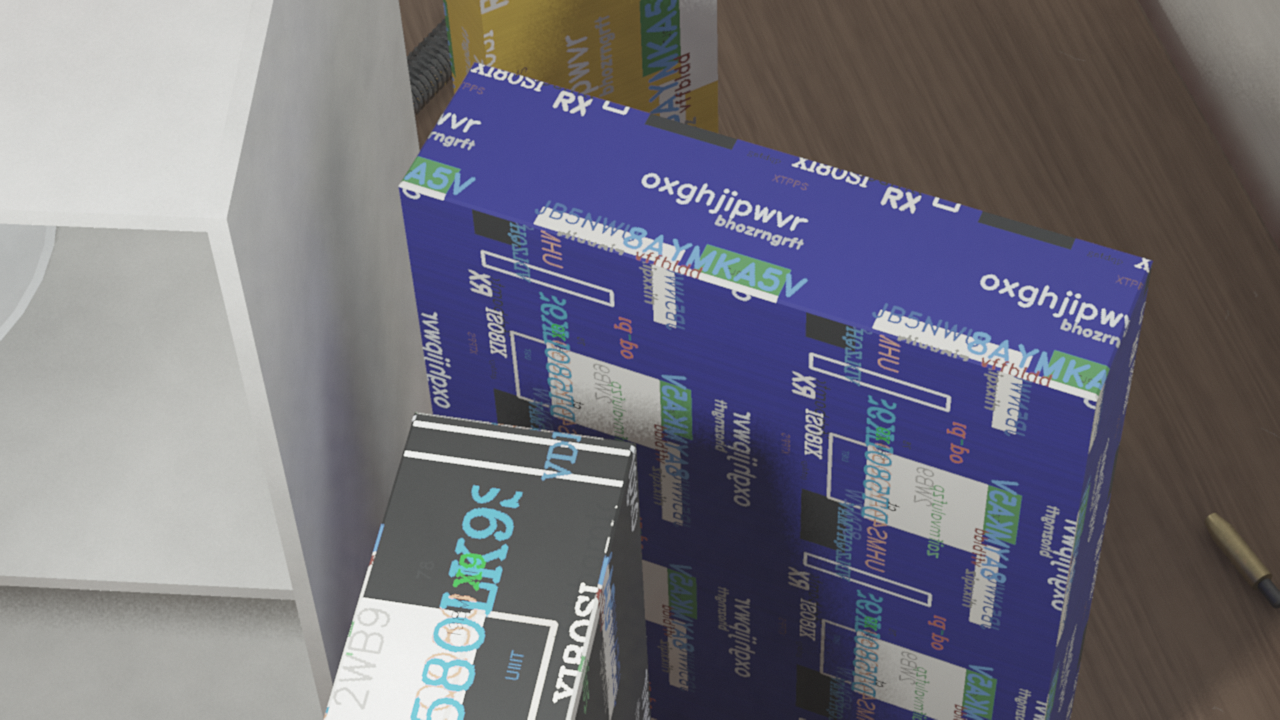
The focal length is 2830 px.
<question>What's the range from the camera to the box at pixel <789, 399>?</question>
<answer>approx. 79.6 centimeters</answer>
<question>How far away does point <589, 67> sit from the point where this was shot?</question>
<answer>approx. 104.1 centimeters</answer>
<question>how far between point <670, 199> and point <987, 311></question>
<answer>approx. 9.4 centimeters</answer>
<question>Work out how far point <489, 586> is from the camera's viewpoint.</question>
<answer>approx. 67.8 centimeters</answer>
<question>How far does the camera sit from point <1064, 642>?</question>
<answer>approx. 86.0 centimeters</answer>
<question>Give the depth of point <670, 199> relative to the camera.</question>
<answer>approx. 78.6 centimeters</answer>
<question>Ranking point <987, 311> and point <720, 5> by distance from the camera, which comes out farther?</question>
<answer>point <720, 5></answer>
